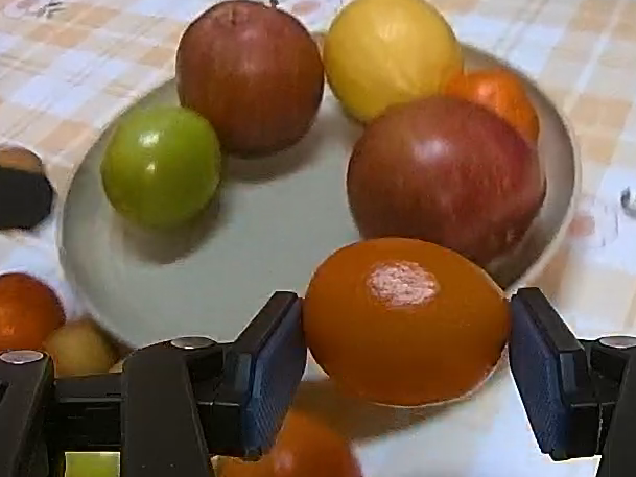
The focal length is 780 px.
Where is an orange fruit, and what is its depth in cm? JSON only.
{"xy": [404, 320], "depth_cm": 12.9}
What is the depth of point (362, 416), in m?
0.23
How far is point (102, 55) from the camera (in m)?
0.42
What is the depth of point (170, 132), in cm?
27.8
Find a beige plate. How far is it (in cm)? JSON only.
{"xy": [277, 217], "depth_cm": 29.6}
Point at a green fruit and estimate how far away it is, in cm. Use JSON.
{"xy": [161, 166], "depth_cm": 27.4}
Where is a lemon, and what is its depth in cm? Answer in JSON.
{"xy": [387, 52], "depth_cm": 30.4}
